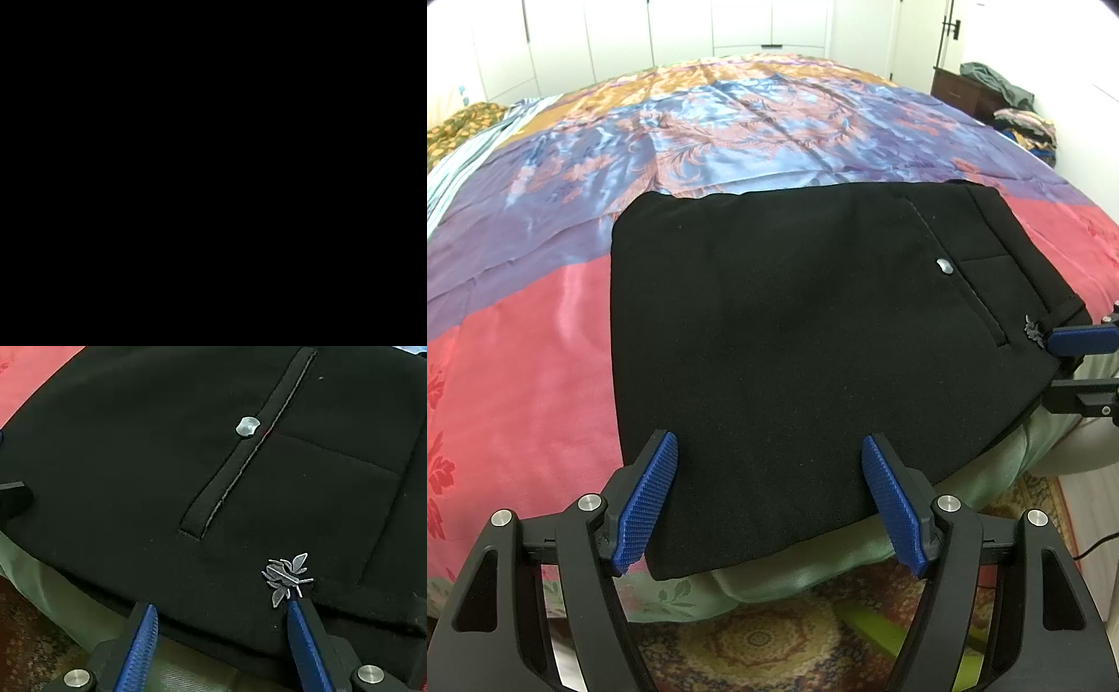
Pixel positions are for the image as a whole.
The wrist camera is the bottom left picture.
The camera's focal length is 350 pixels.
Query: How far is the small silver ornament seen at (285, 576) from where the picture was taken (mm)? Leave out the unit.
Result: 124
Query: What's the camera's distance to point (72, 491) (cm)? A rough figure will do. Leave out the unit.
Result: 17
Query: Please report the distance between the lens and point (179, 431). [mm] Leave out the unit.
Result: 170
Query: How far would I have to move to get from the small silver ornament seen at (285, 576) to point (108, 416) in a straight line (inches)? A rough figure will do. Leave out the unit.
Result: 5
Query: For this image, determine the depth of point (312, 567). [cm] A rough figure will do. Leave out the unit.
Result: 12
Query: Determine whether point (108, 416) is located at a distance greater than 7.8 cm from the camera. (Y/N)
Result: Y
